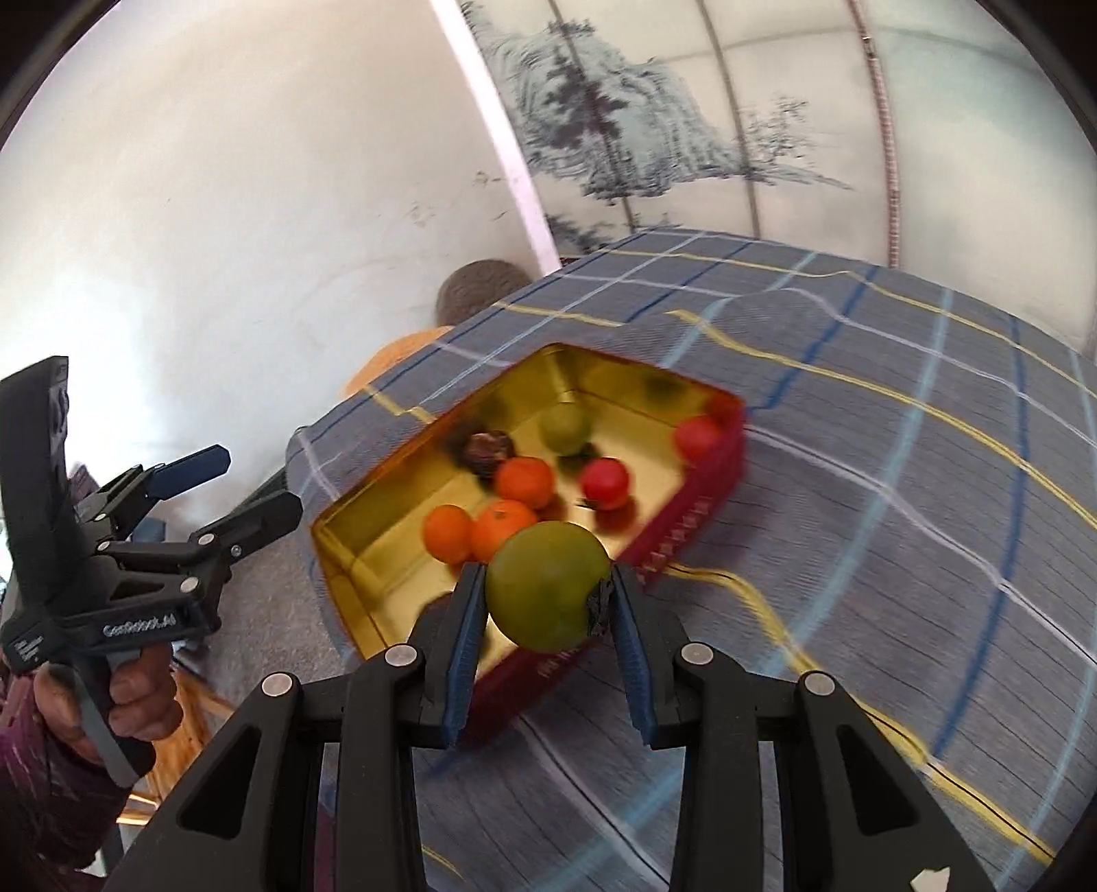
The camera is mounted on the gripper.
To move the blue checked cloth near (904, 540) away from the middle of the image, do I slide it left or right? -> Right.
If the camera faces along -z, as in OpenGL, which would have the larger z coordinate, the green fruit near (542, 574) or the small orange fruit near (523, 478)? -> The green fruit.
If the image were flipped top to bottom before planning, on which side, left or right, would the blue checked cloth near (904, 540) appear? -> Right.
